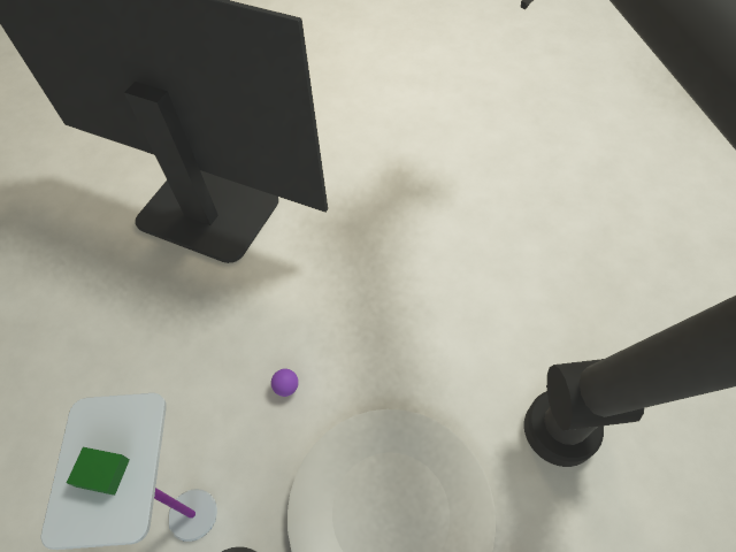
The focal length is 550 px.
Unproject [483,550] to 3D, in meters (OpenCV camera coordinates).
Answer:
(0.142, 0.337, 0.675)

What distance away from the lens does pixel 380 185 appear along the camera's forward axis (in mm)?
1021

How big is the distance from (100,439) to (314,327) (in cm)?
40.0

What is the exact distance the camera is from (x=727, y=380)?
15.11 inches

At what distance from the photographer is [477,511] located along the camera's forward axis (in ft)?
2.30

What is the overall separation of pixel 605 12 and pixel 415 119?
0.58 m

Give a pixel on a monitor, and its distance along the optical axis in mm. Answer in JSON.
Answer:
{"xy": [186, 105], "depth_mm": 762}

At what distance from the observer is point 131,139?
899mm

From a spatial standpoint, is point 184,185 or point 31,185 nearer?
point 184,185

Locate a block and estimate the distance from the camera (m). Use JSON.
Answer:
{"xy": [98, 470], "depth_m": 0.477}

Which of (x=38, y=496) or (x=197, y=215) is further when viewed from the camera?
(x=197, y=215)

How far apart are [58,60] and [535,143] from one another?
825 mm

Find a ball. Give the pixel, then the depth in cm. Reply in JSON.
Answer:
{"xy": [284, 382], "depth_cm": 77.8}

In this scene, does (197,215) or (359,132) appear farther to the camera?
(359,132)

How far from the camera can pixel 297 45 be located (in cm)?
59.5

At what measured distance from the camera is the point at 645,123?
1.09 m

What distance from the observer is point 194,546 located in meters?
0.70

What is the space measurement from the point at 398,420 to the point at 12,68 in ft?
3.86

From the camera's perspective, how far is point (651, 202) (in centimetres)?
98.1

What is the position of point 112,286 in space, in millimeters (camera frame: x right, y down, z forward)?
(-427, 18, 917)
